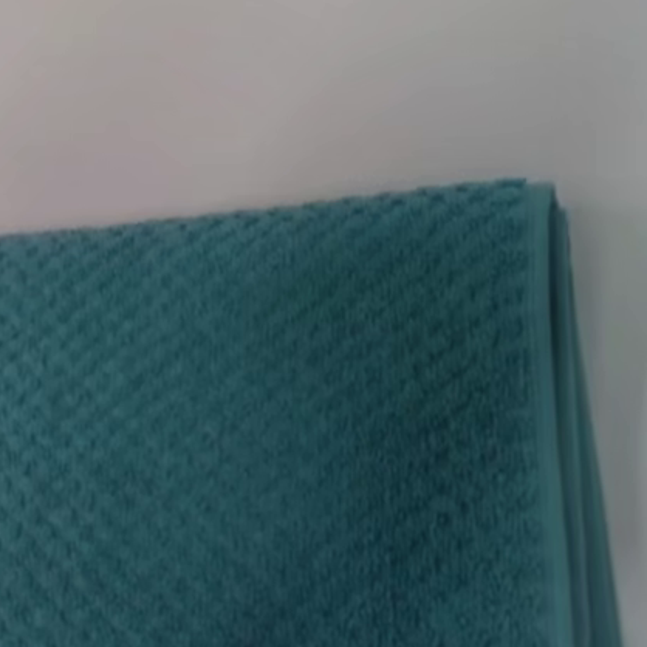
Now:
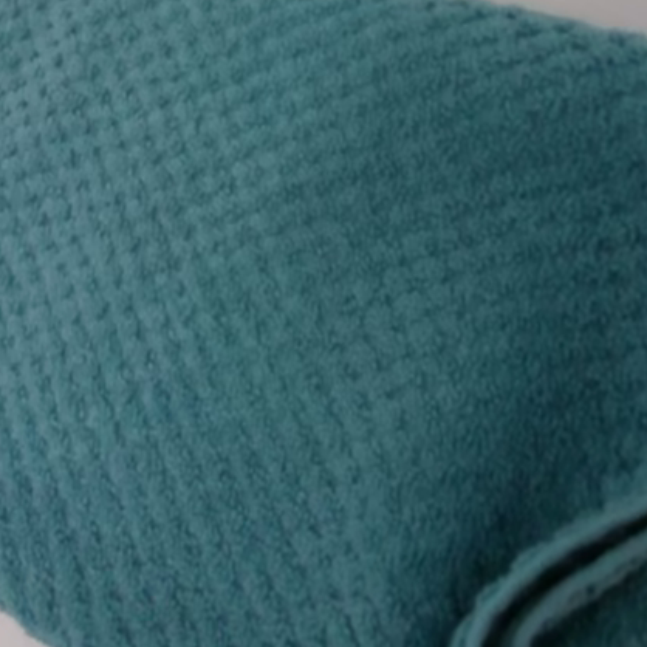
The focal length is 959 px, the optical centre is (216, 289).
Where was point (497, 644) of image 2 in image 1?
out of view
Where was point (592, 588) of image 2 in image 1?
out of view
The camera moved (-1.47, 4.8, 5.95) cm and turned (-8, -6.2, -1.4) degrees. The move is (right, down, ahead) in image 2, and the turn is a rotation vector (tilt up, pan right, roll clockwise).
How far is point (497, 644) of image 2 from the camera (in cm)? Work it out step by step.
Same point in image 1: out of view, so can't triangulate
Depth ≈ 18.1 cm
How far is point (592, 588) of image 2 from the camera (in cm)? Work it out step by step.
Same point in image 1: out of view, so can't triangulate
Depth ≈ 18.2 cm
